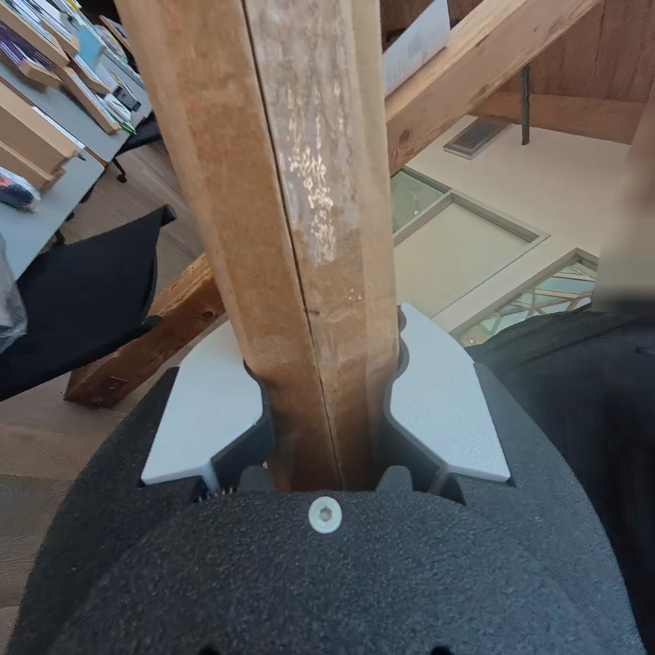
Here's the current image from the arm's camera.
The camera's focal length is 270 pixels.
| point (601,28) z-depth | 6 feet |
